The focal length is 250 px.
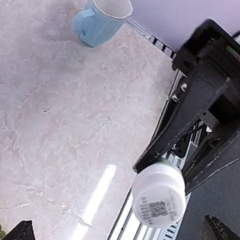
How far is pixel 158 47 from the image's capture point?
2.024 feet

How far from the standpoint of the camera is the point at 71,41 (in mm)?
479

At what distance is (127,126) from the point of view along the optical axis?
0.473m

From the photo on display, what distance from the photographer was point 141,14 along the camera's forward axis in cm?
61.3

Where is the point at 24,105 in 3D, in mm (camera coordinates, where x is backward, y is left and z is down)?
(-395, 160, -23)

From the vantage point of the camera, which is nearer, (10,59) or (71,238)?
(71,238)

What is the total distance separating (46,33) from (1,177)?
0.940 feet

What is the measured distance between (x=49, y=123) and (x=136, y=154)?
0.170 metres

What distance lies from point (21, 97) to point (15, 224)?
209 millimetres

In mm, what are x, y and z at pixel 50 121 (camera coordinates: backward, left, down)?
(-408, 118, 3)

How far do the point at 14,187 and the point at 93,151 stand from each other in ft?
0.489

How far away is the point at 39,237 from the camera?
1.106ft

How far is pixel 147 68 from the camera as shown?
0.546 meters

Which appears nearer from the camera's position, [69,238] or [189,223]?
[69,238]

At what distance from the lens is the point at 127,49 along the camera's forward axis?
540 mm

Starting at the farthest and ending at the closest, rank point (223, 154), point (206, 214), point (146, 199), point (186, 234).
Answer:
1. point (206, 214)
2. point (186, 234)
3. point (223, 154)
4. point (146, 199)

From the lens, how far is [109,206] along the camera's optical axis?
406mm

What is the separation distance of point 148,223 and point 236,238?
1.85 inches

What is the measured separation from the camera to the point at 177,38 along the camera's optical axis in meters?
0.633

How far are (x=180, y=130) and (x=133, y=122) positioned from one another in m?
0.346

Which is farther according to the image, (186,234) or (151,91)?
(151,91)

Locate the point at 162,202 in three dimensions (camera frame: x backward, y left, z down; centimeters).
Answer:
(-10.8, -1.9, 3.8)

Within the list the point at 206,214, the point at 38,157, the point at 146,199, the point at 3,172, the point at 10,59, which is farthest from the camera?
the point at 206,214
